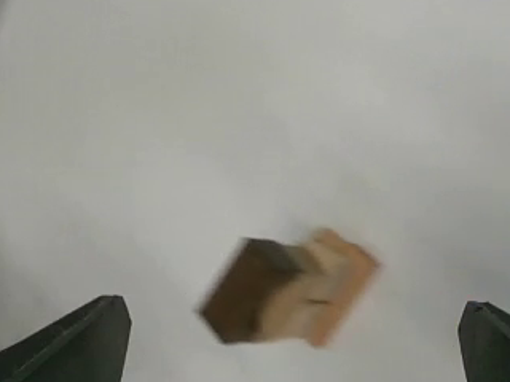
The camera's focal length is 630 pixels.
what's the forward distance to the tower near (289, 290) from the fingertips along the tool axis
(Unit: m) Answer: 0.139
